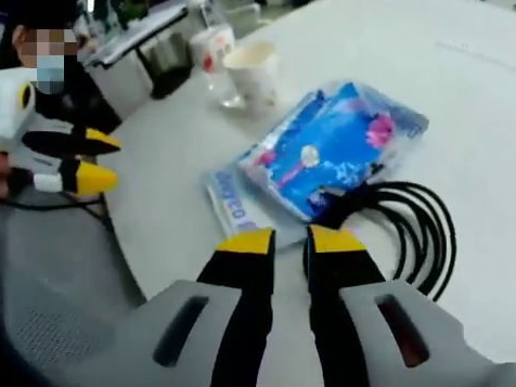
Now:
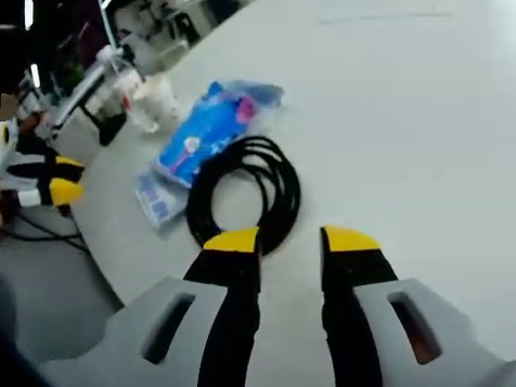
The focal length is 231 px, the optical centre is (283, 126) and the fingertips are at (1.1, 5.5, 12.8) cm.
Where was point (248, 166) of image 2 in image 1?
[389, 211]
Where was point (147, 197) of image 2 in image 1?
[230, 210]
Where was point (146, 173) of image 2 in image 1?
[227, 170]
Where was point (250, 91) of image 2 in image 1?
[392, 111]
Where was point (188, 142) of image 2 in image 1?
[304, 152]
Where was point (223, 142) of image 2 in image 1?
[353, 168]
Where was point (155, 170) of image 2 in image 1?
[242, 170]
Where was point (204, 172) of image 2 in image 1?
[333, 208]
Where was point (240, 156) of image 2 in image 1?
[381, 198]
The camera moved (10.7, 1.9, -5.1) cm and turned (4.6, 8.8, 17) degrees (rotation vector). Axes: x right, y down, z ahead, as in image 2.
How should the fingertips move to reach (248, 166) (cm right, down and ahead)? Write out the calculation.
In image 1: (389, 211)
Lens distortion: too large to triangulate
Estimated depth ≈ 21.5 cm
Right of the camera = (x − centre x) × depth ÷ focal length = (248 − 283) × 21.5 ÷ 231 = -3.3 cm
Down from the camera = (y − centre y) × depth ÷ focal length = (166 − 126) × 21.5 ÷ 231 = 3.7 cm
Offset = (right, down, depth) − fingertips = (-3.3, 3.7, 21.5) − (1.1, 5.5, 12.8) = (-4.4, -1.8, 8.7) cm
Between the fingers? no
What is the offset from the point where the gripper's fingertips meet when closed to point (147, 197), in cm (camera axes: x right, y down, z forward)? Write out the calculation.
In image 1: (230, 210)
Lens distortion: too large to triangulate
Estimated depth ≈ 22.1 cm
Right of the camera ≈ -15.5 cm
Down from the camera ≈ 8.2 cm
Offset = (right, down, depth) − fingertips = (-15.5, 8.2, 22.1) − (1.1, 5.5, 12.8) = (-16.6, 2.7, 9.3) cm
Between the fingers? no
